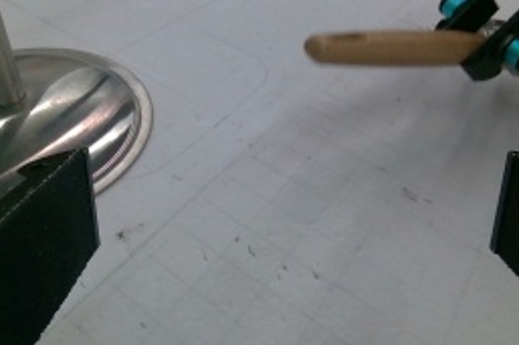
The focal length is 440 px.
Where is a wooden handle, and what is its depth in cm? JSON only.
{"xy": [394, 49], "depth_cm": 22.7}
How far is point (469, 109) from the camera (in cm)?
29.0
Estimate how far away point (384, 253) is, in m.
0.20
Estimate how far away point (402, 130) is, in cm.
26.9
